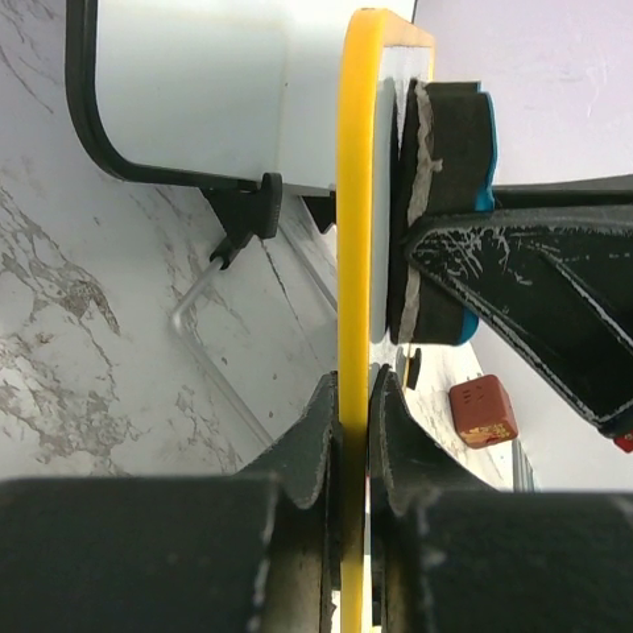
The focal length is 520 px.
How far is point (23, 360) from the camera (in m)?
0.15
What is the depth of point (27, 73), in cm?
18.9
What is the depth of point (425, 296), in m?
0.15
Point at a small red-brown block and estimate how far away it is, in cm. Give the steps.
Position in the image: (483, 416)
Opposite edges: (472, 380), (491, 445)
Span in pixels = √((491 - 472)² + (445 - 380)²) = 68 px
True span ≈ 7.3 cm
Depth = focal length × true span / span in pixels = 520 × 7.3 / 68 = 55.8 cm
